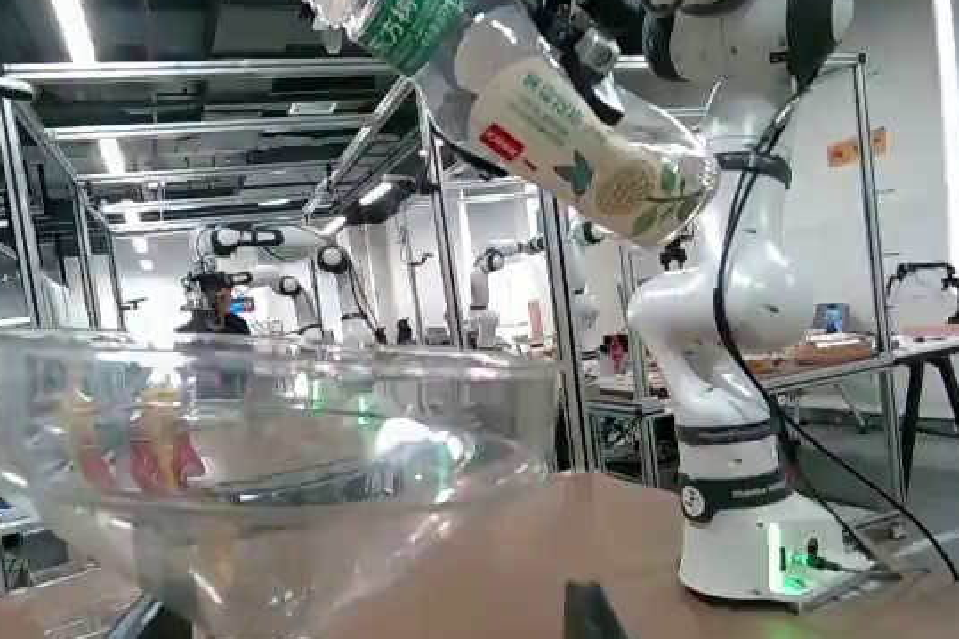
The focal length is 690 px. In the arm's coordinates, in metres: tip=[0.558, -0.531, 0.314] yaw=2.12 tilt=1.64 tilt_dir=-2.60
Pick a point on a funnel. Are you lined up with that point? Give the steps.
Funnel: pixel (246, 469)
Spot straight below the gripper: (381, 593)
Error right in the image ≈ -0.011 m
Error up in the image ≈ -0.047 m (measured in the arm's xy plane; from this camera angle, the point appears above the landing spot)
Image right, in the arm's axes = (cos(yaw), sin(yaw)) = (cos(2.12), sin(2.12)) = (-0.522, 0.853)
Image up, in the arm's axes = (-sin(yaw), cos(yaw)) = (-0.853, -0.522)
Move = error right × image right + error up × image up = -0.011 × (-0.522, 0.853) + (-0.047) × (-0.853, -0.522) = (0.046, 0.015) m
Target = tip + move = (0.558, -0.531) + (0.046, 0.015) = (0.604, -0.516) m
Length of the move = √(0.046² + 0.015²) = 0.048 m
Lined up (within 0.02 m)? 0.048 ≥ 0.02, so no
